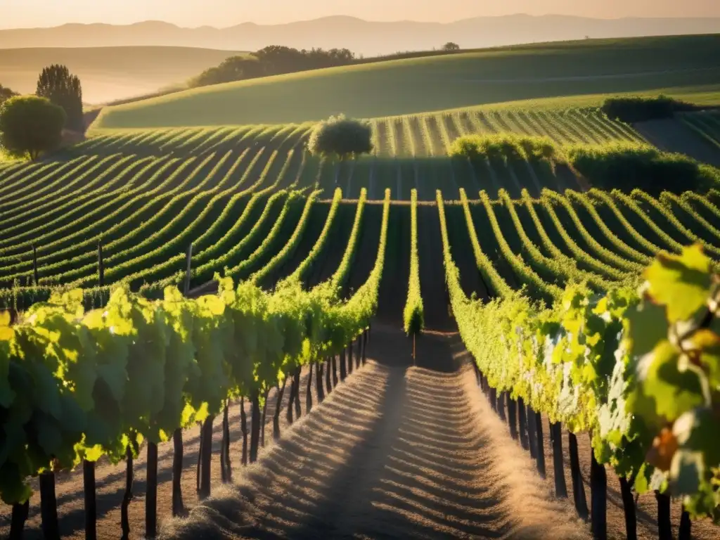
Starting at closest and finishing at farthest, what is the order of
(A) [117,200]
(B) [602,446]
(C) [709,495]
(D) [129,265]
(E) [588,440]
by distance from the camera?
1. (C) [709,495]
2. (B) [602,446]
3. (E) [588,440]
4. (D) [129,265]
5. (A) [117,200]

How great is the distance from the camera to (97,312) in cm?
1273

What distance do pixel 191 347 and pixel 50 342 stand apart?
11.9 ft

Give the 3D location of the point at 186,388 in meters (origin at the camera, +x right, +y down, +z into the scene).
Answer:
(-2.59, 1.77, 15.12)

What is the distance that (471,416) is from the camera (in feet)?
99.5

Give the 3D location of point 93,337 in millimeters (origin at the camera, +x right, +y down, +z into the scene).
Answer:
(-3228, 823, 12289)

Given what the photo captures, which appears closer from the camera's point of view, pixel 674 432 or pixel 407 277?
pixel 674 432

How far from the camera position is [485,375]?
29734mm

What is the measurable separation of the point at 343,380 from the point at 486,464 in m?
16.3

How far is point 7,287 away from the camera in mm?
52844

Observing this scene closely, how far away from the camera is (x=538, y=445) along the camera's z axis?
1886 centimetres

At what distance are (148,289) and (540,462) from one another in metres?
31.6

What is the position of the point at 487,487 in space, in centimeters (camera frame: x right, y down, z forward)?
(241, 410, 1911)

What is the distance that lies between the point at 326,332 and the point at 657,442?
2657cm

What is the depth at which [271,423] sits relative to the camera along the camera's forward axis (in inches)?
1085

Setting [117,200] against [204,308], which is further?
[117,200]

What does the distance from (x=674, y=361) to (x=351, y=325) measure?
32426 millimetres

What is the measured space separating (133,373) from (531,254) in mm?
48502

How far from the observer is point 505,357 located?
2194cm

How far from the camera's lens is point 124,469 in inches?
788

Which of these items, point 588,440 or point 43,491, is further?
point 588,440

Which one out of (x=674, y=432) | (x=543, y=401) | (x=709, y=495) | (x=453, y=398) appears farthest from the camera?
(x=453, y=398)

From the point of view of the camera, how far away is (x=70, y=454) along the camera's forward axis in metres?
10.5
